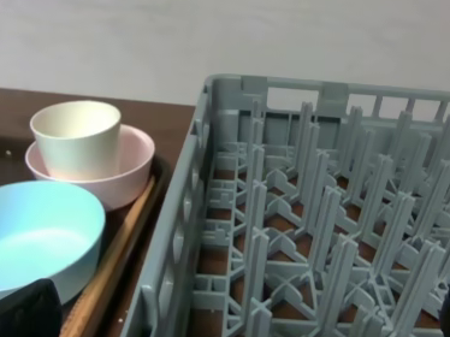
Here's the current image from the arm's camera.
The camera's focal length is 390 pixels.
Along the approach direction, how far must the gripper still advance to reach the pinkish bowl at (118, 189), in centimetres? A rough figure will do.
24 centimetres along the approach axis.
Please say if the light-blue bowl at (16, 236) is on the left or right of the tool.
left
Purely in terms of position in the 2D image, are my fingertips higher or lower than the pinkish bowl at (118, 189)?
The fingertips are lower in the 2D image.
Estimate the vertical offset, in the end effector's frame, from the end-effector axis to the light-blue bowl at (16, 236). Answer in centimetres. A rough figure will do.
You'd move 11 centimetres down.
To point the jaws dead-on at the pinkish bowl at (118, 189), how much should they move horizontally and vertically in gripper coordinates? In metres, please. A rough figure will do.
Move the gripper 0.12 metres left and 0.09 metres down.
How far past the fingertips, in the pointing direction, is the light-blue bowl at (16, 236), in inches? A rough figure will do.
Roughly 8 inches ahead of the tips.
